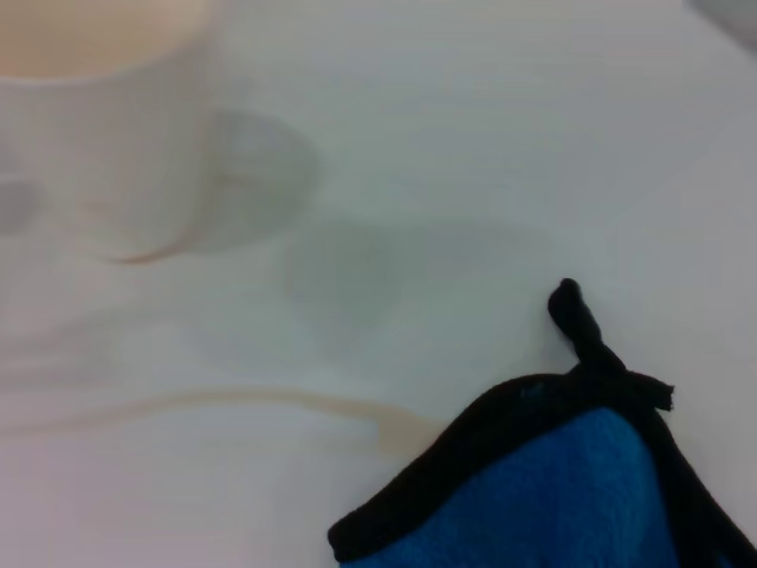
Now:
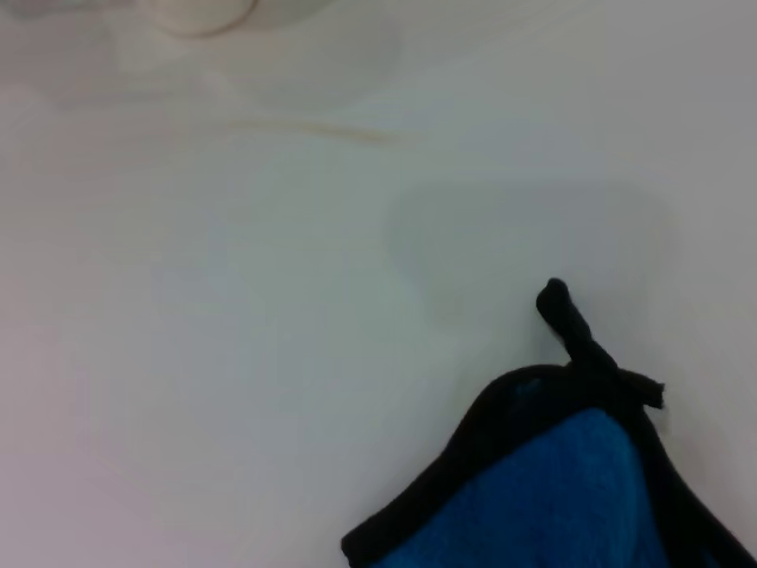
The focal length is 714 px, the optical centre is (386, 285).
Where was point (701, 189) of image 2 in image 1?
out of view
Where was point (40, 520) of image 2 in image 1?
out of view
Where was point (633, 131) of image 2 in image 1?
[704, 409]
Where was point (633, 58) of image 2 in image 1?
[681, 297]
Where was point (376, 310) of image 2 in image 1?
out of view
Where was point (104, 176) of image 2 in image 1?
out of view
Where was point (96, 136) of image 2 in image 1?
out of view
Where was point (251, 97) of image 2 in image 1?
[194, 369]
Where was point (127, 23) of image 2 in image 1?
[14, 253]
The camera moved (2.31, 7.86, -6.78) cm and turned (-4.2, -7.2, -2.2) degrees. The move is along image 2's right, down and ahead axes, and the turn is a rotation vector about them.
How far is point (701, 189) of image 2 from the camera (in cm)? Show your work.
Same point in image 1: out of view, so can't triangulate
Depth by eye ≈ 24.2 cm
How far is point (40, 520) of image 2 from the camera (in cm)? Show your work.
Same point in image 1: out of view, so can't triangulate
Depth by eye ≈ 19.6 cm
